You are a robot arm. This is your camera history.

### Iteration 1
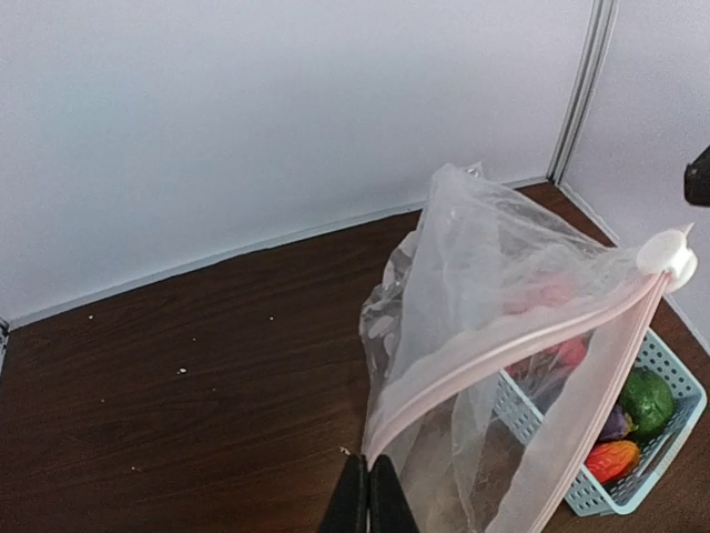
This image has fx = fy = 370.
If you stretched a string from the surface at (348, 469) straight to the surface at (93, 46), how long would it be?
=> About 490 millimeters.
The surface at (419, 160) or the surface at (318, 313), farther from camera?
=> The surface at (419, 160).
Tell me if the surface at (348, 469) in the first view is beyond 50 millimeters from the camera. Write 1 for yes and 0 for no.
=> 1
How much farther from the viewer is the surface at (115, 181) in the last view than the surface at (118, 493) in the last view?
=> About 107 millimeters.

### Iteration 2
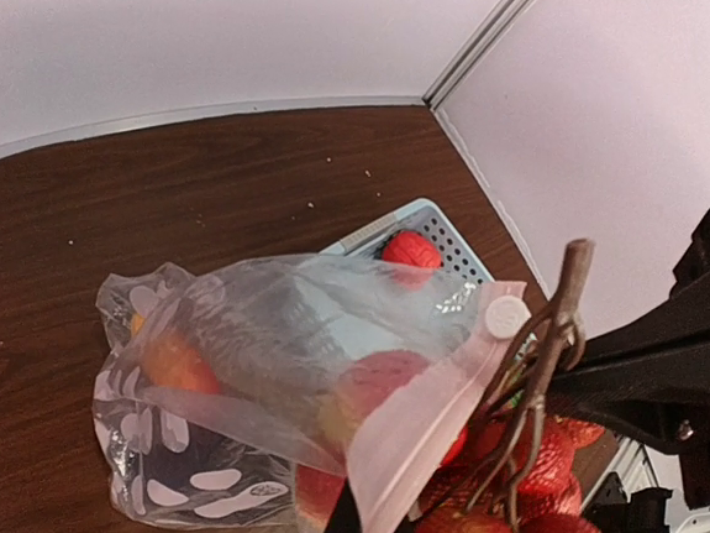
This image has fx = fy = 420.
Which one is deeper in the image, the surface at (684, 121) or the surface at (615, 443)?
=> The surface at (615, 443).
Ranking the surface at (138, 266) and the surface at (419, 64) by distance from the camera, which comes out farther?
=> The surface at (419, 64).

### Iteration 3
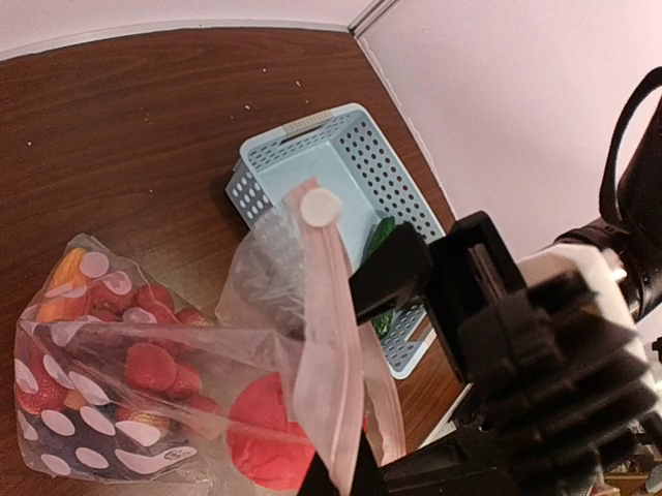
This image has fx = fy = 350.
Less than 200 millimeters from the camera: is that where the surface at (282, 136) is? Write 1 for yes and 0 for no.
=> 0
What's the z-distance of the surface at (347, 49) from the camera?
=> About 598 millimeters.
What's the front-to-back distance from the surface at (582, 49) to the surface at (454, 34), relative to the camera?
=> About 134 millimeters.
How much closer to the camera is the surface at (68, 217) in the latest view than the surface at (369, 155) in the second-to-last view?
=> 319 millimeters.
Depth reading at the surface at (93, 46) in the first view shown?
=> About 297 millimeters.
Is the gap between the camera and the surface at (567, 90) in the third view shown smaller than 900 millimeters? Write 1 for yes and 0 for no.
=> 1
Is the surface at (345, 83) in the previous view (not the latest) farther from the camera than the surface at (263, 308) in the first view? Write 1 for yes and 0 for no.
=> 1
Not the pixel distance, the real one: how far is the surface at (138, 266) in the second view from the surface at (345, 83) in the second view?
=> About 416 millimeters.
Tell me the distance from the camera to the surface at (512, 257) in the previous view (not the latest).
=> About 632 millimeters.
